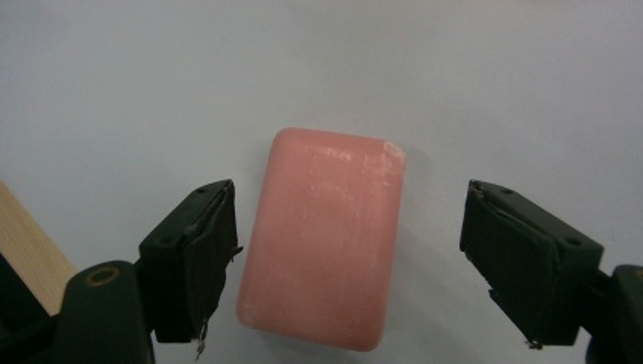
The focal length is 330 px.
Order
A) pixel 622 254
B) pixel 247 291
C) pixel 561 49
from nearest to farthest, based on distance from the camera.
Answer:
1. pixel 247 291
2. pixel 622 254
3. pixel 561 49

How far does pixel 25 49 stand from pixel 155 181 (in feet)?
0.361

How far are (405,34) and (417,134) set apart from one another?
0.175ft

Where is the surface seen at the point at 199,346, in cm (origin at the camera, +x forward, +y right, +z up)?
(13.7, -5.1, -6.9)

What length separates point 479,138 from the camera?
0.489ft

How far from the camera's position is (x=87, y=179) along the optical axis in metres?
0.159

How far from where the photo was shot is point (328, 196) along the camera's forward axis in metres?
0.117

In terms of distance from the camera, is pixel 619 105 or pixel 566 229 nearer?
pixel 566 229

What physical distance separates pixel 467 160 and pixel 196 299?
0.126 m

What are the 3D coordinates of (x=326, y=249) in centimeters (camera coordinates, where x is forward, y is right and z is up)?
(11.3, 0.2, -2.3)

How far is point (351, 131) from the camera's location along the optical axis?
0.504 ft

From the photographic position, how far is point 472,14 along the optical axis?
16.4 centimetres

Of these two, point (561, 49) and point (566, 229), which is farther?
point (561, 49)

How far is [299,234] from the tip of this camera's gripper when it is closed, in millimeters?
19

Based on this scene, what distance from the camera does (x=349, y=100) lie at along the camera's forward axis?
0.516 ft

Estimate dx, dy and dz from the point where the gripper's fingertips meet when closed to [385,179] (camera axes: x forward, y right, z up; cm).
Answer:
(0.6, 1.5, 0.9)

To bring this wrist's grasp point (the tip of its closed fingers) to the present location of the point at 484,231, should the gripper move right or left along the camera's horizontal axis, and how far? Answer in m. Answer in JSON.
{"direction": "right", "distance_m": 0.035}

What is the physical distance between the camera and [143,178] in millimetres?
157

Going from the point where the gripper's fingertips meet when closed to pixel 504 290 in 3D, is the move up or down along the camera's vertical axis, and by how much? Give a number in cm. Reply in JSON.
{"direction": "down", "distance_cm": 1.8}

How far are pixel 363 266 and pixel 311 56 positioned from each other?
107mm

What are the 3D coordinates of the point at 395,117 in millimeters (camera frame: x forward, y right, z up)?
(154, 35, 31)

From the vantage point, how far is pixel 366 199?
0.116 metres

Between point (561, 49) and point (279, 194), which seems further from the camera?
point (561, 49)

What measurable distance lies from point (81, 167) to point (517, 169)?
8.09 inches

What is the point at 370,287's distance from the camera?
109mm

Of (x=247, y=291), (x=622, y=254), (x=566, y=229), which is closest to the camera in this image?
(x=566, y=229)

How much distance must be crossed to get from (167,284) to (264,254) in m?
0.050
